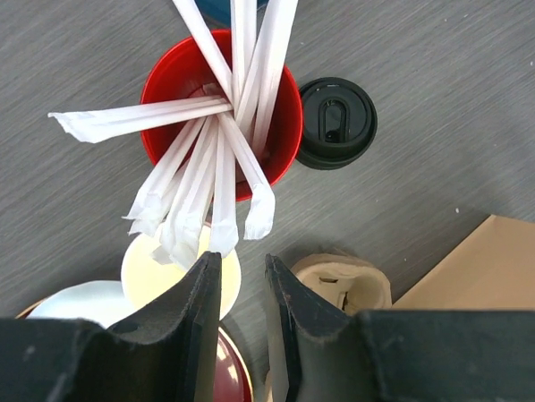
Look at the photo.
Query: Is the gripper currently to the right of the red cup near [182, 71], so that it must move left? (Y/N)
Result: Y.
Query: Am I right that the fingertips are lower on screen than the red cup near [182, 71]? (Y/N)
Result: Y.
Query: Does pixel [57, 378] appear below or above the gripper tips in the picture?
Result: Below.
